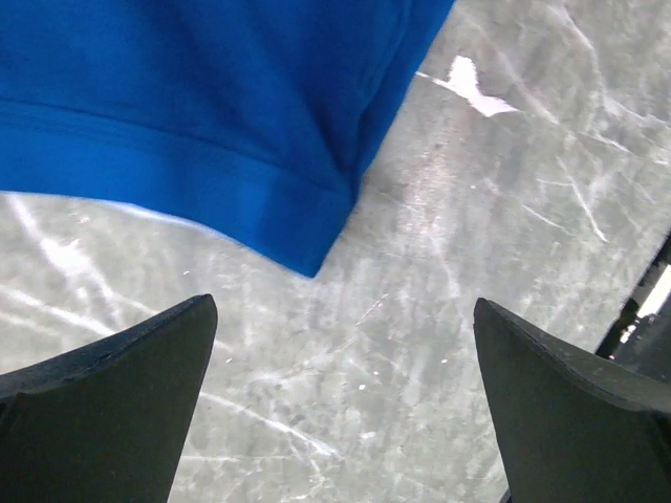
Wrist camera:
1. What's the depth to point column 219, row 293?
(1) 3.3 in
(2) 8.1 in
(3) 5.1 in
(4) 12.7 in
(2) 8.1 in
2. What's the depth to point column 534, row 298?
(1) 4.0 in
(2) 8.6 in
(2) 8.6 in
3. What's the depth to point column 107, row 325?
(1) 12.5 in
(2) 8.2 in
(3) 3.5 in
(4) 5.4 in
(2) 8.2 in
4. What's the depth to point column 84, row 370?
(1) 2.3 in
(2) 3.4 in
(2) 3.4 in
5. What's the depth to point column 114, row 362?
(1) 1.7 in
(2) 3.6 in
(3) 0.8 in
(2) 3.6 in
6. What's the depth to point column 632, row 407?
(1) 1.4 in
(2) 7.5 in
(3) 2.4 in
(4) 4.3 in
(3) 2.4 in
